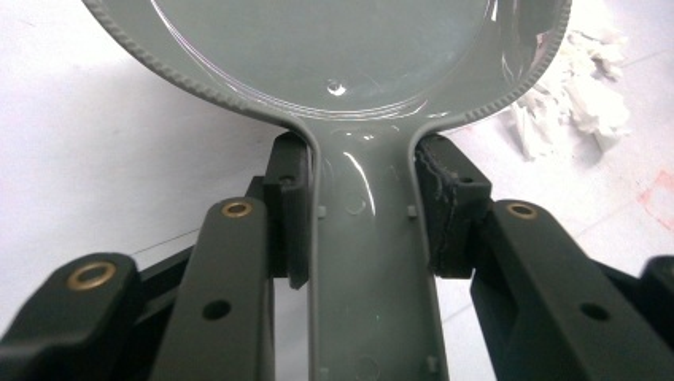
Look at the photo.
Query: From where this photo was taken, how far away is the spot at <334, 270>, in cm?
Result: 9 centimeters
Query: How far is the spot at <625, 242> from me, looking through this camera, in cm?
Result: 21 centimeters
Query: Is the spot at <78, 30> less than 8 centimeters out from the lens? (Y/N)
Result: N
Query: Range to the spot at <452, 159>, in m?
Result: 0.09 meters
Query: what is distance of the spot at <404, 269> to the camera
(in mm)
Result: 87 millimeters
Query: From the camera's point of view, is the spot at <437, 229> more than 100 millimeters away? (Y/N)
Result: N
